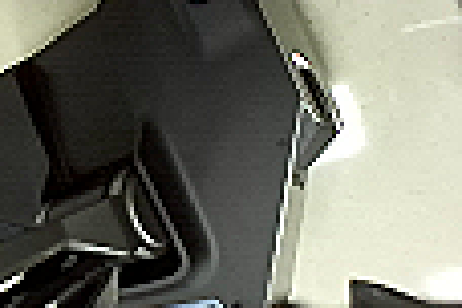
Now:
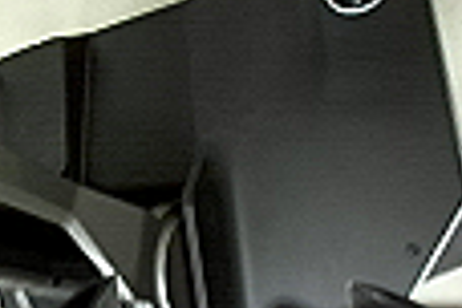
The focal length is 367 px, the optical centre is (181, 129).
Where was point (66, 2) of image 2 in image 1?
[2, 27]
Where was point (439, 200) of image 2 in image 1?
[286, 106]
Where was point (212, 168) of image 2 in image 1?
[148, 131]
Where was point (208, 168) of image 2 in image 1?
[145, 131]
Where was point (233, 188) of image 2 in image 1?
[165, 140]
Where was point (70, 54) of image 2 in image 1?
[22, 78]
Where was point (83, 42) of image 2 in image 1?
[29, 65]
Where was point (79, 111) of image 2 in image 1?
[44, 119]
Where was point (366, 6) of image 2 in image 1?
out of view
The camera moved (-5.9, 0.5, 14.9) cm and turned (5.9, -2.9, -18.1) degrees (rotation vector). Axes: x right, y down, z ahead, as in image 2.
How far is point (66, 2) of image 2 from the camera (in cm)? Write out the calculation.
In image 1: (2, 27)
Lens distortion: small
Corrected for the turn = (2, 27) rotated by (-5.9, 2.9, 18.1) degrees = (61, 23)
Parallax in y = 23 - 2 = 21 px
Pixels from centre = 23 - 129 = -106 px
Depth = (focal length * move down - pixels from centre * move ahead) / parallax = (367 * 0.5 - (-106) * 14.9) / 21 = (183.5 - (-1579.4)) / 21 = 1762.9 / 21 = 83.9 cm
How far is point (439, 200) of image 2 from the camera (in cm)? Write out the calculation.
In image 1: (286, 106)
Lens distortion: small
Corrected for the turn = (286, 106) rotated by (-5.9, 2.9, 18.1) degrees = (303, 181)
Parallax in x = 303 - 439 = -136 px
Pixels from centre = 303 - 181 = 122 px
Depth = (focal length * move right - pixels from centre * move ahead) / parallax = (367 * (-5.9) - 122 * 14.9) / (-136) = (-2165.3 - 1817.8) / (-136) = -3983.1 / (-136) = 29.3 cm
